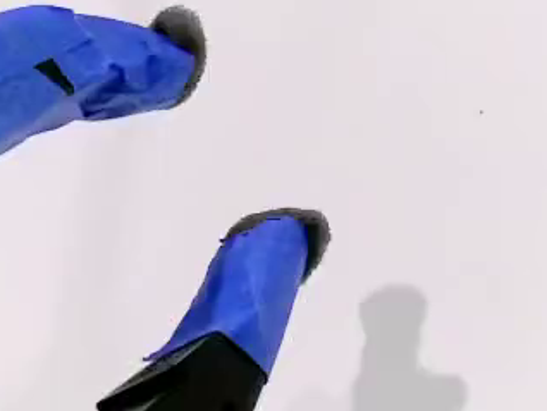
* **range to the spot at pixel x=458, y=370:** 0.164 metres
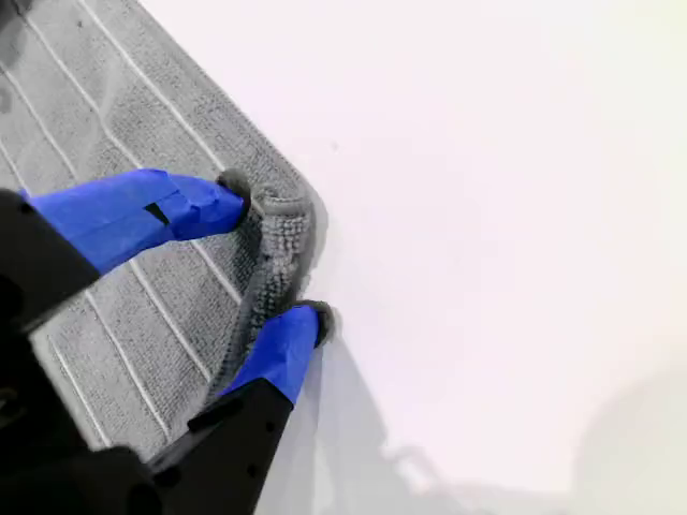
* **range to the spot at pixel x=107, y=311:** 0.187 metres
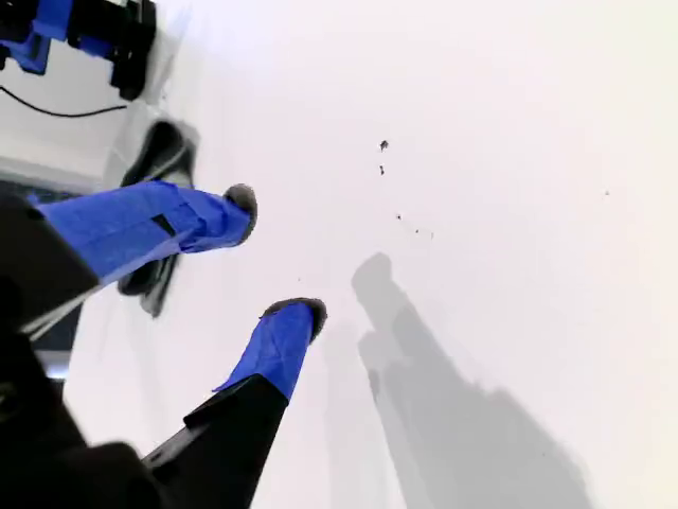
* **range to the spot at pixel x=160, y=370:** 0.339 metres
